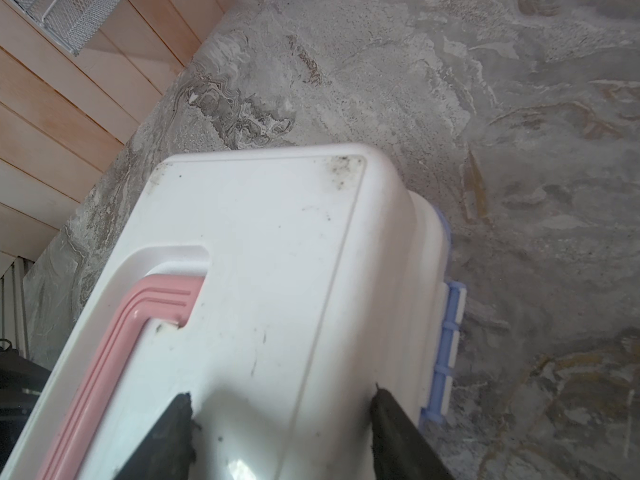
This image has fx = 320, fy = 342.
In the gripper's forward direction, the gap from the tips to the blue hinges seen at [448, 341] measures 1 inch.
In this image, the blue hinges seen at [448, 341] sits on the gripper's right.
